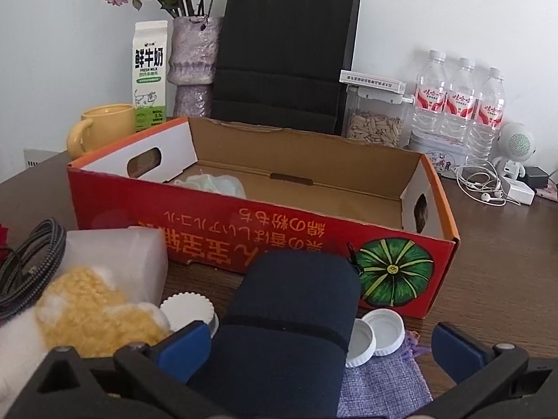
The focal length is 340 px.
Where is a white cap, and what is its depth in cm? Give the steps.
Pixel: (386, 323)
Endpoints: (374, 334), (403, 324)
Span in pixels = √((403 − 374)² + (334 − 324)²) = 31 px
Physical span ≈ 1.9 cm
Depth = focal length × physical span ÷ span in pixels = 340 × 1.9 ÷ 31 = 20.8 cm
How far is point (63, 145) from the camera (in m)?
0.879
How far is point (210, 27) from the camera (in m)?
0.549
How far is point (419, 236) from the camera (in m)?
0.212
